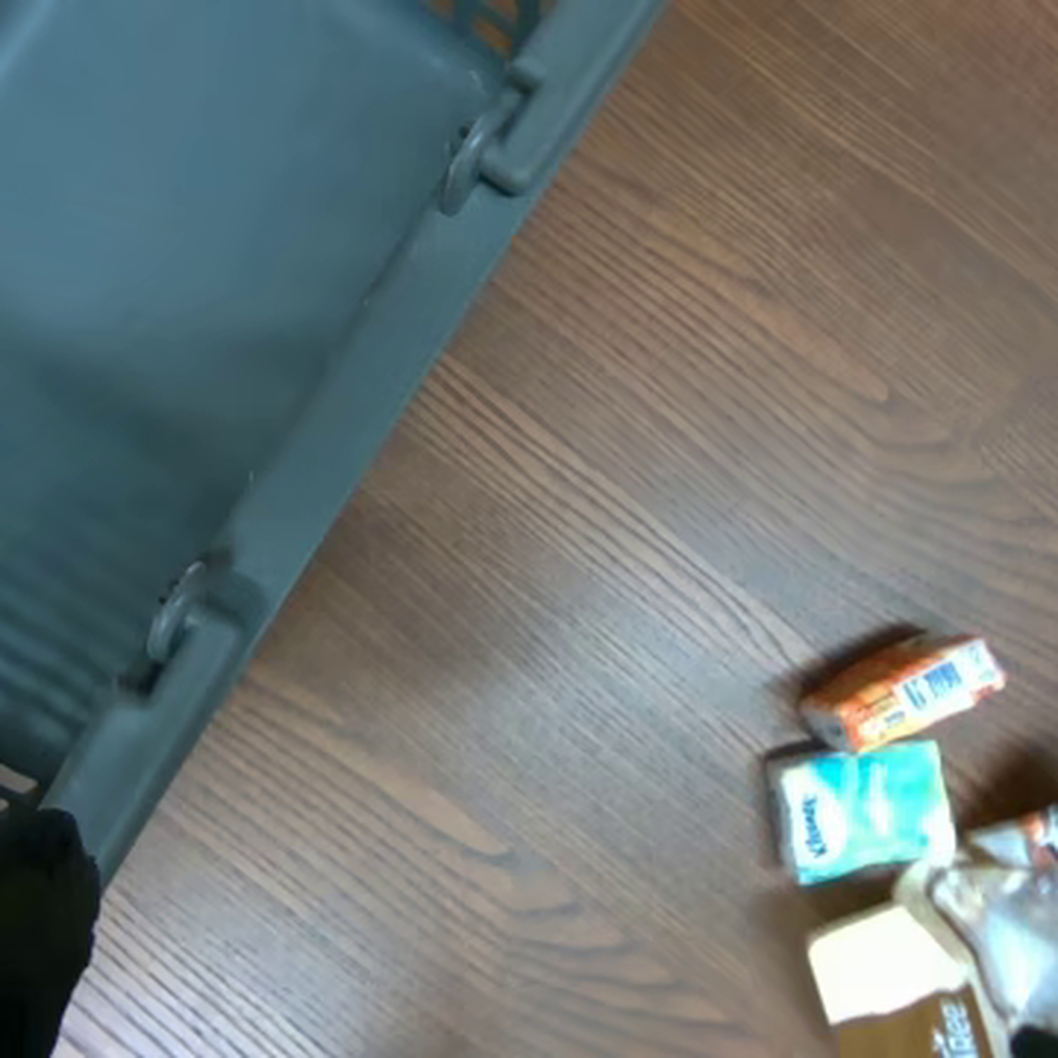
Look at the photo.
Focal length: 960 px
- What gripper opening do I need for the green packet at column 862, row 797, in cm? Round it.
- Probably around 5 centimeters.
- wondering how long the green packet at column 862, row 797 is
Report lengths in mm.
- 76 millimeters.
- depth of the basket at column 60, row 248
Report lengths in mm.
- Its depth is about 407 millimeters.
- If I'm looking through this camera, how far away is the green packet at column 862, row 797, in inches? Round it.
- It's about 17 inches away.
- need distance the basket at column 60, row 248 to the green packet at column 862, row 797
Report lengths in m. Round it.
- I'd say 0.42 meters.
